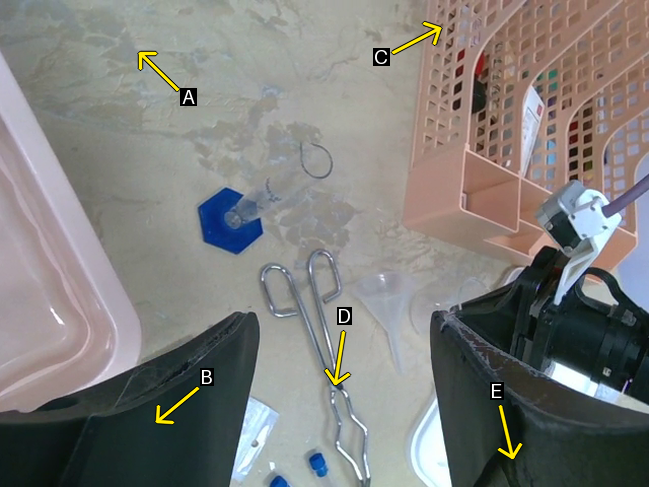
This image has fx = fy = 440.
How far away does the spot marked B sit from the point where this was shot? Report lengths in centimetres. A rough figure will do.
8 centimetres.

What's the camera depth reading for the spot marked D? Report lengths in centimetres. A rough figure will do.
40 centimetres.

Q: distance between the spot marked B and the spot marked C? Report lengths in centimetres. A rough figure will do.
55 centimetres.

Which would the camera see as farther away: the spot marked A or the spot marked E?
The spot marked A.

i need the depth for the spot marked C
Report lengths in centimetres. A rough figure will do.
51 centimetres.

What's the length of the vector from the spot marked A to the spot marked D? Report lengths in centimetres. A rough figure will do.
33 centimetres.

